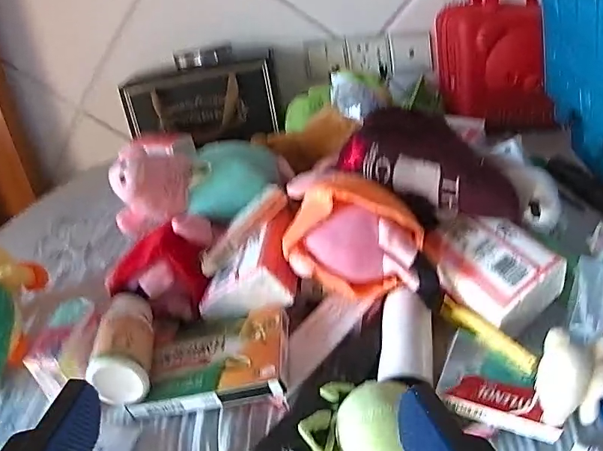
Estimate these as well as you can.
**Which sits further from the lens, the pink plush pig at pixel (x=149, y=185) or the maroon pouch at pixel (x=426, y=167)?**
pink plush pig

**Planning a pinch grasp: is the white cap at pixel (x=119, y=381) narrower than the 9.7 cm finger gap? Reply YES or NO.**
YES

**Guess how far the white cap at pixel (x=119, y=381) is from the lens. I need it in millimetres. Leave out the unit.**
357

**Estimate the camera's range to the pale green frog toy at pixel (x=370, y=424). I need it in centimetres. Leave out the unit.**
28.0

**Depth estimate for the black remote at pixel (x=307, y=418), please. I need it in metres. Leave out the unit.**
0.313

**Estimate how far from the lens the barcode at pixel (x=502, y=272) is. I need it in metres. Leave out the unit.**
0.333

